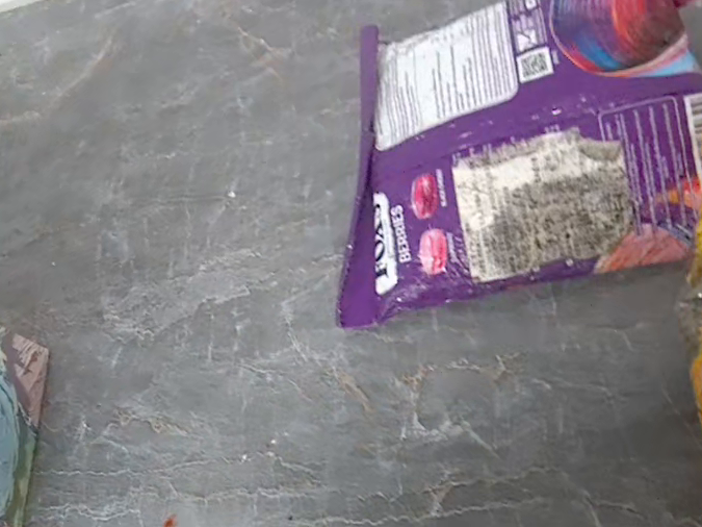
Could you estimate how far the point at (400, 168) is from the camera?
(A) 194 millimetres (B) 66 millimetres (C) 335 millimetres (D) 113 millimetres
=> C
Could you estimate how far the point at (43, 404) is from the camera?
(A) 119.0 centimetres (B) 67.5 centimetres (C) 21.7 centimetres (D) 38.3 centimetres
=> D
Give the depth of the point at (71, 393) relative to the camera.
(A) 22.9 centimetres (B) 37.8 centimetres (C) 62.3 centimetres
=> B
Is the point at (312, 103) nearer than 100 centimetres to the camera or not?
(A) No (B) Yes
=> B
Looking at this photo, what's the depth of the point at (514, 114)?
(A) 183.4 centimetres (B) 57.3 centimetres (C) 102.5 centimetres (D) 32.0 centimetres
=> D
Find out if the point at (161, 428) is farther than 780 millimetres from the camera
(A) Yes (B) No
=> B
